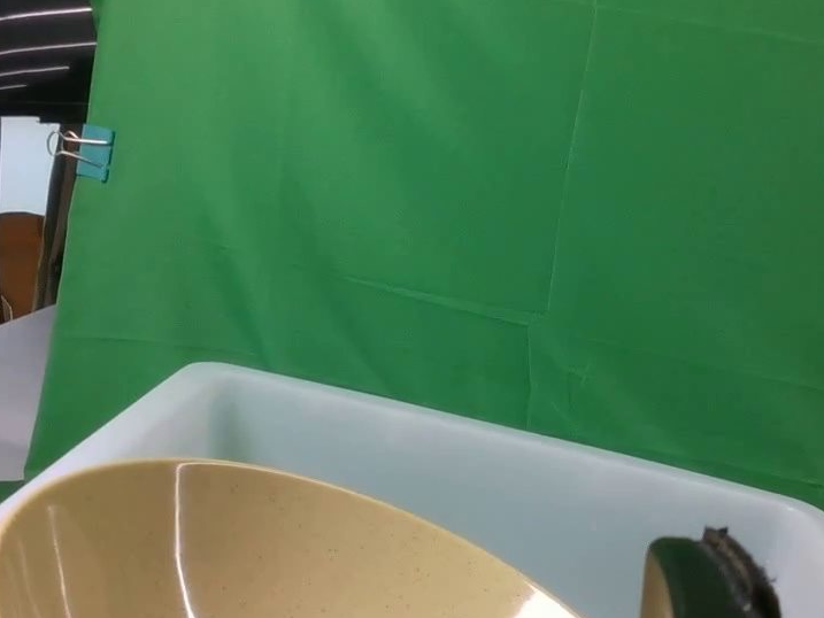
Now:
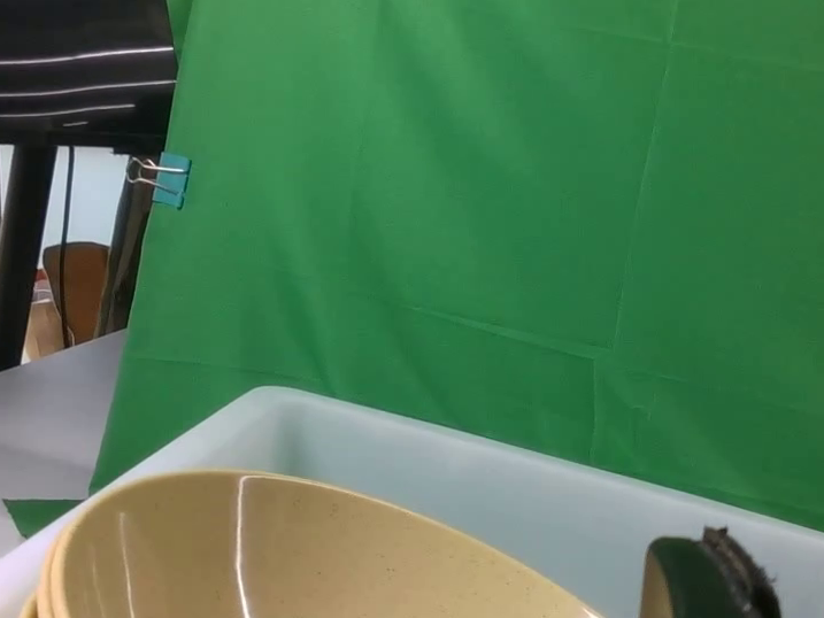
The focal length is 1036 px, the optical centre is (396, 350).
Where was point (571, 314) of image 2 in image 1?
[507, 281]
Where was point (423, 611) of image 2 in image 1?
[364, 589]
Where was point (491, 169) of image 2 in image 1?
[423, 137]
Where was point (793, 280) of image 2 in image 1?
[723, 242]
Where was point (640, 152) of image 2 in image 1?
[571, 117]
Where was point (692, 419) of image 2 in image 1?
[628, 382]
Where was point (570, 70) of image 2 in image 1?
[500, 35]
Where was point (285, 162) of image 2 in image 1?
[214, 133]
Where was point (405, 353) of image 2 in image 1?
[342, 324]
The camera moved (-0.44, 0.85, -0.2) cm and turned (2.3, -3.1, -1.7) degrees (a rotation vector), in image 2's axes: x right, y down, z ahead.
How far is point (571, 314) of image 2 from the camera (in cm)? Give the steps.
In image 1: (507, 281)
Lens distortion: small
With the camera's turn undone = (507, 281) rotated by (-2.3, 3.1, 1.7) degrees = (565, 327)
Shift in y = 327 - 314 = 13 px
Pixels from centre = 327 - 350 = -23 px
Depth = (focal length * move down - pixels from centre * move ahead) / shift = (1036 * 0.85 - (-23) * (-0.2)) / 13 = (880.6 - 4.6) / 13 = 876 / 13 = 67.4 cm
